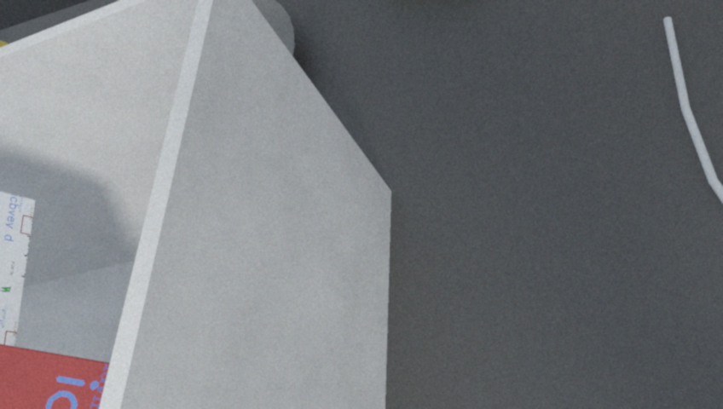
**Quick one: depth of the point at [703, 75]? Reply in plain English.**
Somewhere near 40.0 cm.

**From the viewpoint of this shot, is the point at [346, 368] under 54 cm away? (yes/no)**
yes

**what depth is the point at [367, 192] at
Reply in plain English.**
Roughly 41.5 cm from the viewpoint.

